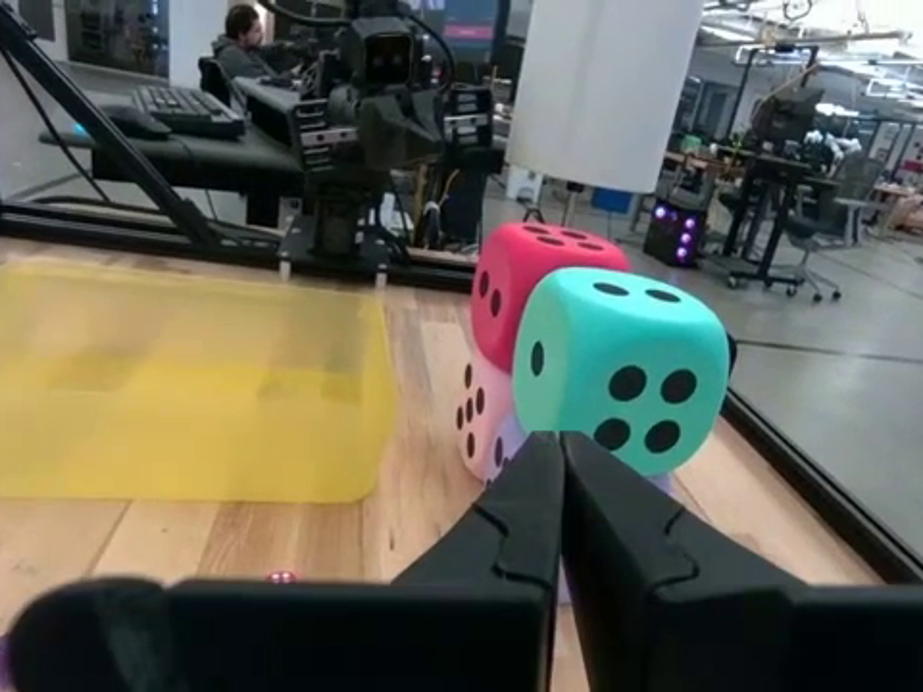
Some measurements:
- What side-to-side motion aligns the claw with the pink die at (483, 410)? Use inches. Digits only. Count right as positive.
= -0.8
- Would the gripper still be short of the red die at (529, 248) after advancing 5 inches in the direction it points? Answer yes or no.
= Yes.
- how far in front of the tool tip is the pink die at (483, 410), along the approach
Use inches. Digits only.
= 9.4
